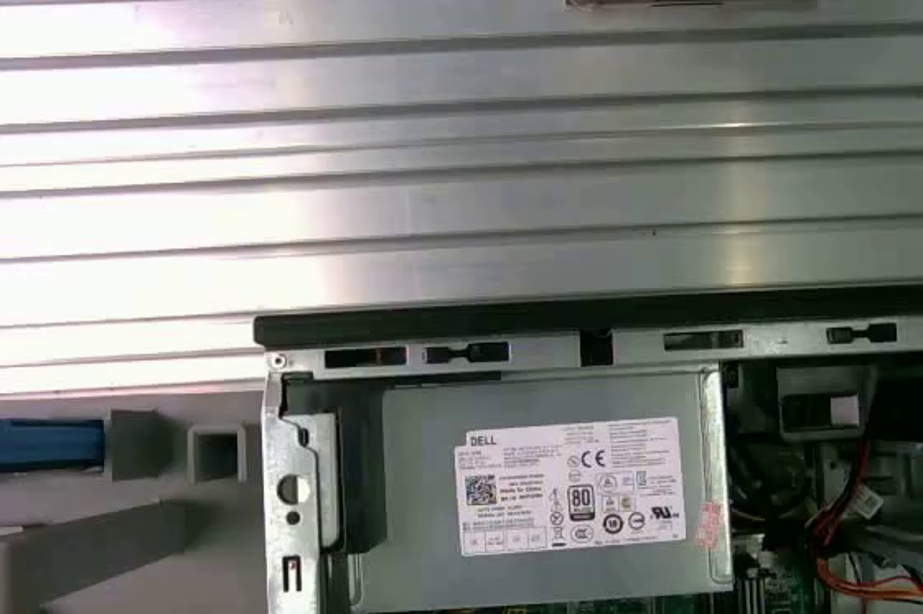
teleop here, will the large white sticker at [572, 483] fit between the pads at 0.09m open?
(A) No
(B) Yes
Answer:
(B) Yes
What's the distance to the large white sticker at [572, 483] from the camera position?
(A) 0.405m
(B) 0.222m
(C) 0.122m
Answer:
(B) 0.222m
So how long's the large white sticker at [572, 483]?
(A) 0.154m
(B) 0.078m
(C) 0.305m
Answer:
(B) 0.078m
